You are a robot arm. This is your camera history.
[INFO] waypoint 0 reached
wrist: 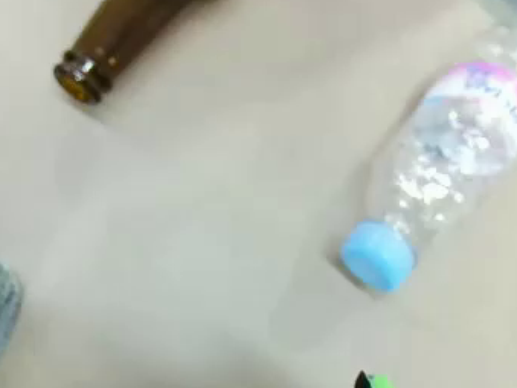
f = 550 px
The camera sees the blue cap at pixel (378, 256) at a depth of 23.3 cm.
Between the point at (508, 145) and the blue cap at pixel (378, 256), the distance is 9.1 cm.
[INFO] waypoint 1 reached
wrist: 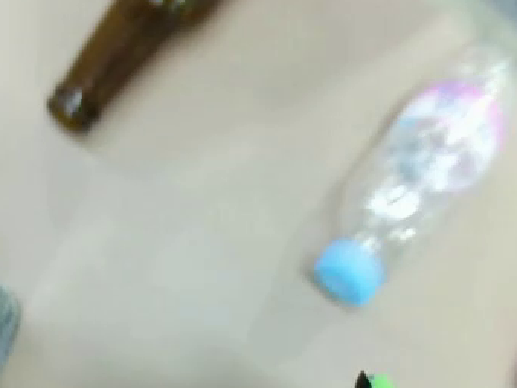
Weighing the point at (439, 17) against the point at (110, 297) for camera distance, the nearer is the point at (110, 297).
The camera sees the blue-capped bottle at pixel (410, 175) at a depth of 27.3 cm.
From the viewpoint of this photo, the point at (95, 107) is 24.7 cm away.
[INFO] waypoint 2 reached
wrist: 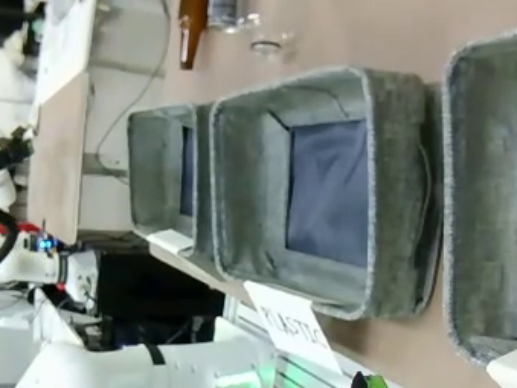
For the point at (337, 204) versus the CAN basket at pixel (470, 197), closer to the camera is the CAN basket at pixel (470, 197).
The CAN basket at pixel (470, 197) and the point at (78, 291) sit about 179.9 cm from each other.
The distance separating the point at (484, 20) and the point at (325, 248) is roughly 31.2 cm.
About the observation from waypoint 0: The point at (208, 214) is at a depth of 25.8 cm.
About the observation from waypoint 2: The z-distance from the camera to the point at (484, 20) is 47.3 cm.
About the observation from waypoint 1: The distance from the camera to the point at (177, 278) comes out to 26.9 cm.
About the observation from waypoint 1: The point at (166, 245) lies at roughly 27.1 cm from the camera.
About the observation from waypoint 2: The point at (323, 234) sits 65.2 cm from the camera.
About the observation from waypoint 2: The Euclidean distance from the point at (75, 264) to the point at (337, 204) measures 154.3 cm.
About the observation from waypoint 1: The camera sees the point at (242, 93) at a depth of 29.9 cm.
